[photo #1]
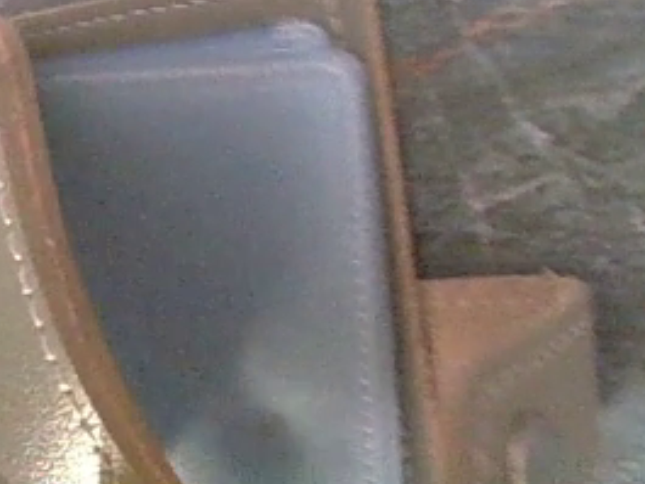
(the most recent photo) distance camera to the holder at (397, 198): 11.2 cm.
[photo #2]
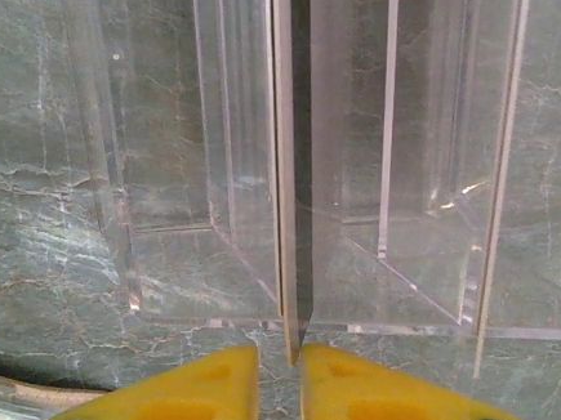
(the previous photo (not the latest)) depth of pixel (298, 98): 10.6 cm.
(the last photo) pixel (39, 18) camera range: 12.2 cm.
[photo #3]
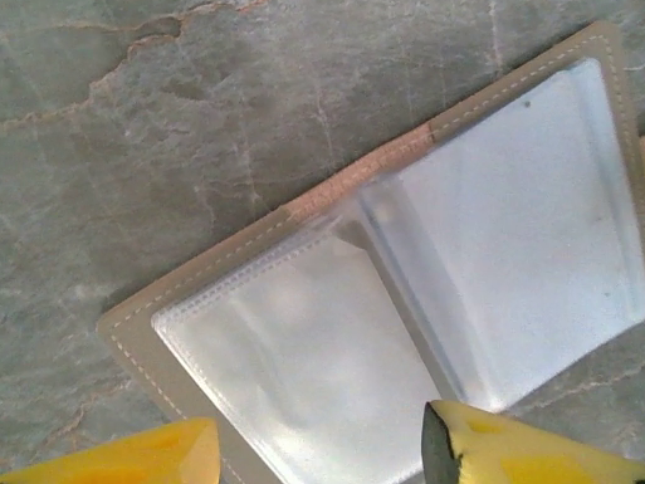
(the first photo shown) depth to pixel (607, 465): 12.0 cm.
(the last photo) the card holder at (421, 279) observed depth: 14.7 cm.
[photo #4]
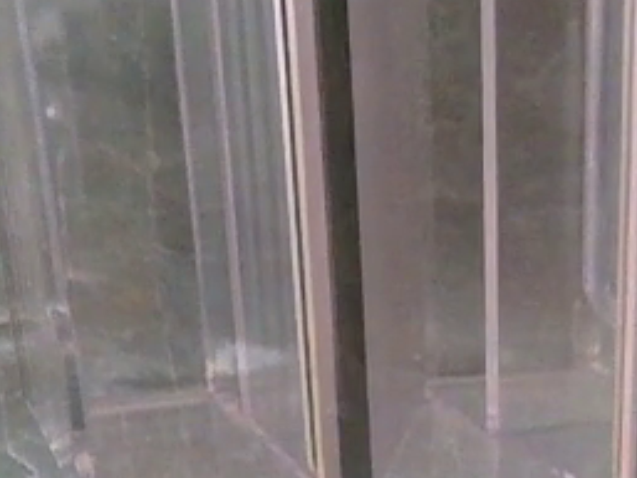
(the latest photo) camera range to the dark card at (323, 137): 9.6 cm.
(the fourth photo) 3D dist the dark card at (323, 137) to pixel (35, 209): 7.9 cm.
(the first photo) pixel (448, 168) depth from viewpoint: 11.3 cm.
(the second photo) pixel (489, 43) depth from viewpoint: 13.3 cm.
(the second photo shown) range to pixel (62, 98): 13.1 cm.
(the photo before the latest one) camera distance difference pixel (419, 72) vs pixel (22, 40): 2.5 cm.
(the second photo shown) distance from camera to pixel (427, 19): 12.9 cm.
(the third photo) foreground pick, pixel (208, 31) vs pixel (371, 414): Pixel (208, 31).
